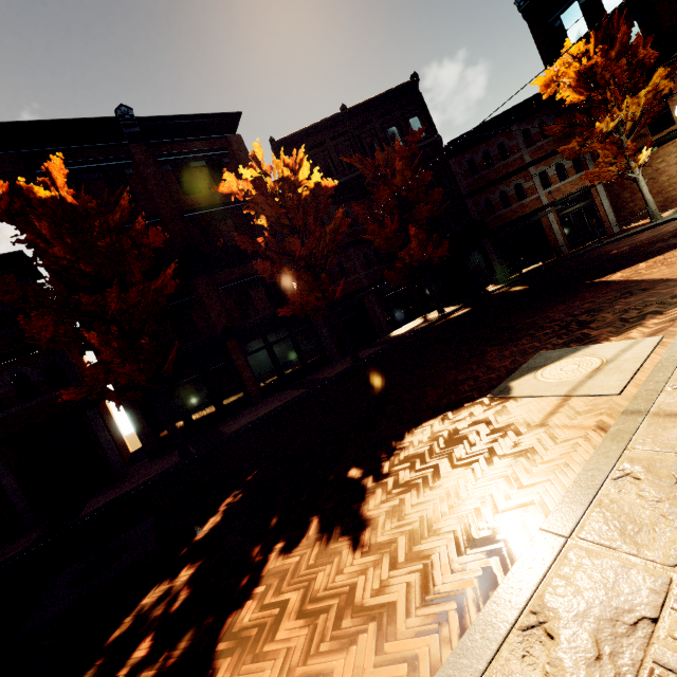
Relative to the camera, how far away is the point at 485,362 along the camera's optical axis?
27.0ft

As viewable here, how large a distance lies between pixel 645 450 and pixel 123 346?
12488 mm

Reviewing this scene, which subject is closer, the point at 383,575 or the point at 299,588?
the point at 383,575

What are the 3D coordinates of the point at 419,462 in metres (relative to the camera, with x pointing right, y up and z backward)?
(1.21, -1.86, -5.05)

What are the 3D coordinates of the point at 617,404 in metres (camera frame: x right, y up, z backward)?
(3.54, -0.84, -4.30)

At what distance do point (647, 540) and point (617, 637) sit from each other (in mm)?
789

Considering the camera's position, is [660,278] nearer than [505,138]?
Yes

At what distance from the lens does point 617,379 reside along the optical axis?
484cm

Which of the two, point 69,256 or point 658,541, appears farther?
point 69,256

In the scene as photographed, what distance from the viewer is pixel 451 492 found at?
407cm

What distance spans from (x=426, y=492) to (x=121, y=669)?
3.87 meters

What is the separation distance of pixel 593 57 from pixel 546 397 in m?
20.4

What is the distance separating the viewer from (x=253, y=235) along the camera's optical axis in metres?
18.9

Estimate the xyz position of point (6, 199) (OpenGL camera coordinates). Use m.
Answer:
(-8.76, 3.67, -8.94)

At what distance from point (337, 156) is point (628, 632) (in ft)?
81.2

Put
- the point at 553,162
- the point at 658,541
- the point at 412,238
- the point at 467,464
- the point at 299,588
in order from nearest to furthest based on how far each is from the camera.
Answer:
1. the point at 658,541
2. the point at 299,588
3. the point at 467,464
4. the point at 412,238
5. the point at 553,162

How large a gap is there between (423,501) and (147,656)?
3.45 metres

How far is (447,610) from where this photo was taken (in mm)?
2688

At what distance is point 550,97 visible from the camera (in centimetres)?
2075

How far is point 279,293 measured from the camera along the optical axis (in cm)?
1911

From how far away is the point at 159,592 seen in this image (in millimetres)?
4754

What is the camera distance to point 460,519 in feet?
11.7

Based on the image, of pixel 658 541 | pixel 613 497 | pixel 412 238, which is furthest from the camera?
pixel 412 238
